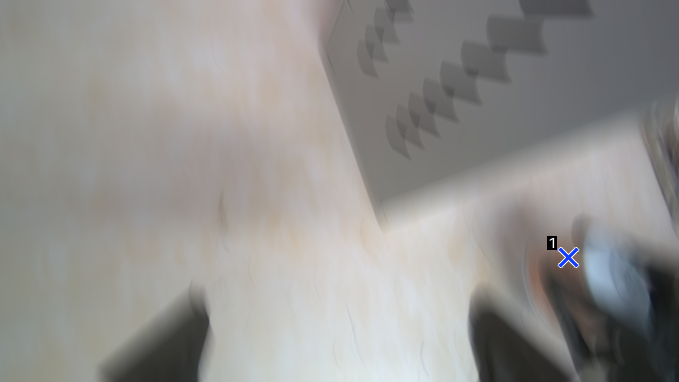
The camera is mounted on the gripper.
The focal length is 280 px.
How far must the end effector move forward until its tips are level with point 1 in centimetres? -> 13.1
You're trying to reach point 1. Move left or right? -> right
